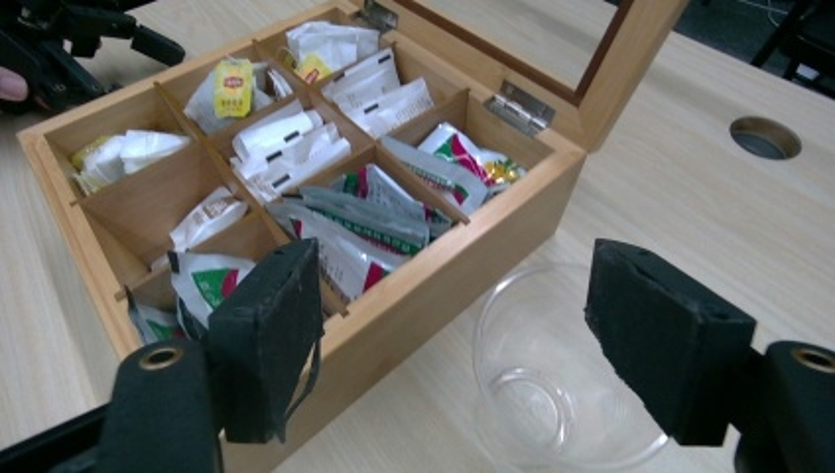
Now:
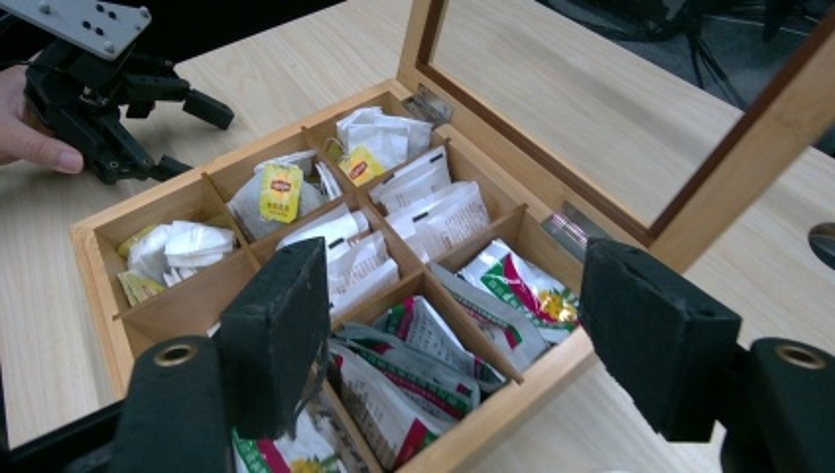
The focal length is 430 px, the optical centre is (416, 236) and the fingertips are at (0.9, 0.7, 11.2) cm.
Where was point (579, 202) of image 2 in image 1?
[517, 78]
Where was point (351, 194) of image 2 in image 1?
[304, 91]
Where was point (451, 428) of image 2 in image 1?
[404, 263]
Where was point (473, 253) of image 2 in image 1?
[422, 135]
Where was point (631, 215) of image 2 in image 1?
[562, 82]
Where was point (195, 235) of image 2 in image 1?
[151, 140]
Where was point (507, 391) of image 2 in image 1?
[454, 230]
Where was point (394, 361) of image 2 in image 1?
[350, 218]
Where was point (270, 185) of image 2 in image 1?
[223, 83]
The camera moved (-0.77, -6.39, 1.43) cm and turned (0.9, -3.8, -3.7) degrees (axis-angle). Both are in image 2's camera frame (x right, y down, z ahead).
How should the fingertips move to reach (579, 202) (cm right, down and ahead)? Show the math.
In image 1: (517, 78)
Lens distortion: small
Corrected for the turn = (517, 78) rotated by (-0.9, 3.8, 3.7) degrees = (557, 91)
Shift in y = 91 − 202 = -111 px
Pixels from centre = 91 − 236 = -145 px
Depth = (focal length × move down − pixels from centre × move ahead) ÷ shift = (430 × (-6.39) − (-145) × 1.43) ÷ (-111) = (-2747.7 − (-207.35)) ÷ (-111) = -2540.35 ÷ (-111) = 22.9 cm
Right of the camera = (x − centre x) × depth ÷ focal length = (579 − 416) × 22.9 ÷ 430 = 8.7 cm
Down from the camera = (y − centre y) × depth ÷ focal length = (202 − 236) × 22.9 ÷ 430 = -1.8 cm
Offset = (right, down, depth) − fingertips = (8.7, -1.8, 22.9) − (0.9, 0.7, 11.2) = (7.8, -2.5, 11.7) cm
If I closed now, would that point be between the fingertips? no
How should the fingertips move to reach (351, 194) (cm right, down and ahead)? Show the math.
In image 1: (304, 91)
Lens distortion: small
Corrected for the turn = (304, 91) rotated by (-0.9, 3.8, 3.7) degrees = (344, 95)
Shift in y = 95 − 194 = -99 px
Pixels from centre = 95 − 236 = -141 px
Depth = (focal length × move down − pixels from centre × move ahead) ÷ shift = (430 × (-6.39) − (-141) × 1.43) ÷ (-99) = (-2747.7 − (-201.63)) ÷ (-99) = -2546.07 ÷ (-99) = 25.7 cm
Right of the camera = (x − centre x) × depth ÷ focal length = (351 − 416) × 25.7 ÷ 430 = -3.9 cm
Down from the camera = (y − centre y) × depth ÷ focal length = (194 − 236) × 25.7 ÷ 430 = -2.5 cm
Offset = (right, down, depth) − fingertips = (-3.9, -2.5, 25.7) − (0.9, 0.7, 11.2) = (-4.8, -3.2, 14.5) cm
If I closed now, would that point be between the fingertips? no
